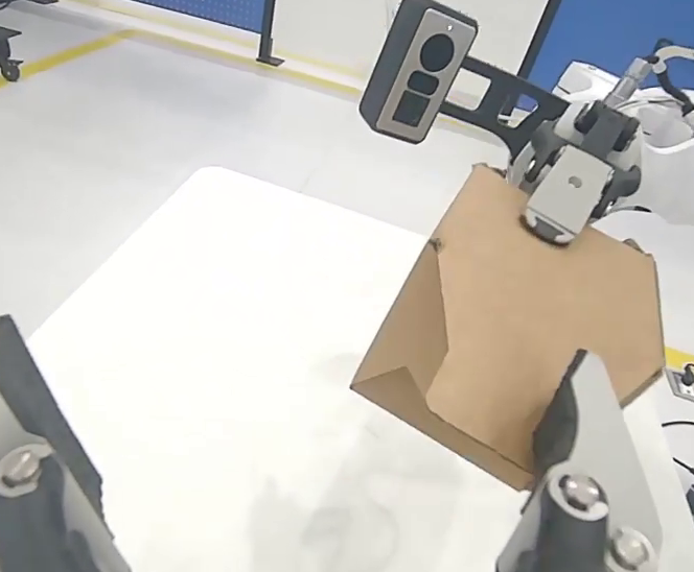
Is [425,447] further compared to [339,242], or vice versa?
[339,242]

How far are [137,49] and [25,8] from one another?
87.5cm

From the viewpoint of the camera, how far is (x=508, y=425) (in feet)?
0.431

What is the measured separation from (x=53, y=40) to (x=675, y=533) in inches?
127.73

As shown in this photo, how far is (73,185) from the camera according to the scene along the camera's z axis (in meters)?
1.620

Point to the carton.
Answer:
[529,315]

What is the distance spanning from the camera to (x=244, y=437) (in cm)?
37.3

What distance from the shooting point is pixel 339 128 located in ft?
8.189

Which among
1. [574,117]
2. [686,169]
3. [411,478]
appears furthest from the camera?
[411,478]

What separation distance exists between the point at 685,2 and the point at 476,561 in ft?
9.952

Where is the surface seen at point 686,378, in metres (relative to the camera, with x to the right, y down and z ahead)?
(1.074, 0.292, 1.604)

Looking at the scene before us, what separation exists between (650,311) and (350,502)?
258 millimetres

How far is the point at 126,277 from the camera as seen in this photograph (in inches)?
18.71

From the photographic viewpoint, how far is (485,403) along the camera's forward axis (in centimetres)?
13.4

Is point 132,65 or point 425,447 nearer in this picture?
point 425,447

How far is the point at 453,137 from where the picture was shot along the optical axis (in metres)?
2.756

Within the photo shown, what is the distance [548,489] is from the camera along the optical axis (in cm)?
8.0

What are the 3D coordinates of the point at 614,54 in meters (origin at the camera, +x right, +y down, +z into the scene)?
(1.355, -1.173, 2.679)
